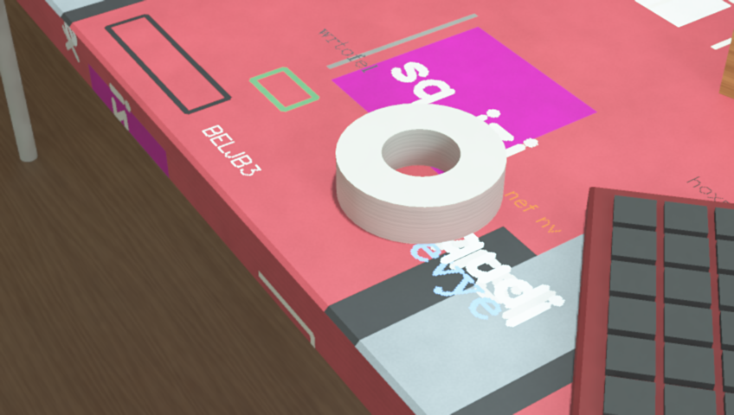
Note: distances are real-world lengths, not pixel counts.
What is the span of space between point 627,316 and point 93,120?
176.1cm

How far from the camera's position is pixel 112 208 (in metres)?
1.885

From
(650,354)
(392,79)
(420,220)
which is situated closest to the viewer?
(650,354)

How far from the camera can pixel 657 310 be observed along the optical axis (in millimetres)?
417

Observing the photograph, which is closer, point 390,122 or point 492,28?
point 390,122

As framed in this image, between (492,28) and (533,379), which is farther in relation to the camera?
(492,28)

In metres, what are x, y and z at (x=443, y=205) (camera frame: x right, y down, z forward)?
(0.029, -0.001, 0.453)

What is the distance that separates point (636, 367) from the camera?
39.2cm

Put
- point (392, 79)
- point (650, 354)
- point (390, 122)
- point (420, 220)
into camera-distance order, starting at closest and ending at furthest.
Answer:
point (650, 354) < point (420, 220) < point (390, 122) < point (392, 79)

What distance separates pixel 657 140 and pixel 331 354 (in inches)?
6.96

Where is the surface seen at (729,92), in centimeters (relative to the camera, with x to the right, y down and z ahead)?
(16.4, -5.2, 54.1)

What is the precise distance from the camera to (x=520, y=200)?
0.485 metres

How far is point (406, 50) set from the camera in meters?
0.572

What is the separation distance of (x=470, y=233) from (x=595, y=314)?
0.071 m

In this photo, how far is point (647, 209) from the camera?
1.490 feet

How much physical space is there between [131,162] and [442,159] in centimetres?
154.2

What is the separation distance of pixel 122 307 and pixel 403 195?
131.9cm

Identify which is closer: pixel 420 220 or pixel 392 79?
pixel 420 220

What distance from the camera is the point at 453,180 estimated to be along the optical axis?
46.4 cm

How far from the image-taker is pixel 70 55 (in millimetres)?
608

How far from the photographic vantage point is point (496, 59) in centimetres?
56.6

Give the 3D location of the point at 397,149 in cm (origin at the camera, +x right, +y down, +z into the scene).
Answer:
(1.3, -2.4, 49.4)

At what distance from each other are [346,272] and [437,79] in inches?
5.43
